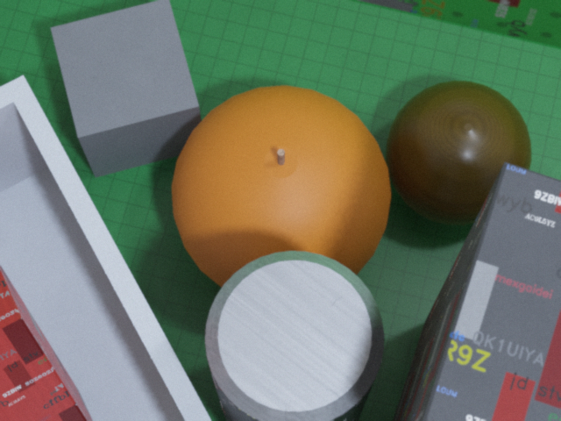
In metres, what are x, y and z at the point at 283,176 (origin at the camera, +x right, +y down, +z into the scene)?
(0.001, -0.012, 0.450)

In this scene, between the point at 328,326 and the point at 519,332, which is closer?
the point at 519,332

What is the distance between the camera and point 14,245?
51.9 centimetres

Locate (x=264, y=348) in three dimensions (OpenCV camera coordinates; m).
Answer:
(-0.005, 0.040, 0.374)

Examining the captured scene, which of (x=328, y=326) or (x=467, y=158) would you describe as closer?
(x=328, y=326)

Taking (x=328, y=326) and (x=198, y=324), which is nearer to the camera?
(x=328, y=326)

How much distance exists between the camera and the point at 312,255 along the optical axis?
385 millimetres

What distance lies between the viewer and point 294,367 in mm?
372

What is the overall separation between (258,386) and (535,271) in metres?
0.09

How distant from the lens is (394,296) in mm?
516

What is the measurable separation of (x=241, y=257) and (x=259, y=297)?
0.08 m

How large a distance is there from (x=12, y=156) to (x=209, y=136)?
0.284 ft

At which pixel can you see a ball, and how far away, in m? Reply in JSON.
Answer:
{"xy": [454, 149], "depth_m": 0.475}

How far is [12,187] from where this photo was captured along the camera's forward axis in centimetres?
52.6

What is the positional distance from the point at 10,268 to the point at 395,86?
0.18m

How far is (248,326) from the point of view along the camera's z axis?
37.6 centimetres

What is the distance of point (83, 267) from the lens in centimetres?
51.6

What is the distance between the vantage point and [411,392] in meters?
0.42
